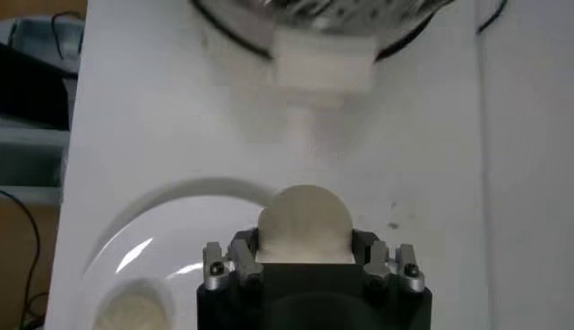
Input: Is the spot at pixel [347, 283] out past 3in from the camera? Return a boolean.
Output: true
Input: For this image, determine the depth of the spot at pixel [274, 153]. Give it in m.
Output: about 0.416m
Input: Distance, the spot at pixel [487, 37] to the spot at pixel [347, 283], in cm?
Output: about 50.7cm
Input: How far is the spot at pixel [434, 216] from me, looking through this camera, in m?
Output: about 0.434m
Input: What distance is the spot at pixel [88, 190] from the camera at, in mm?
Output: about 381mm
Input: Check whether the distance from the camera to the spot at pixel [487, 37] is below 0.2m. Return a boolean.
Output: false
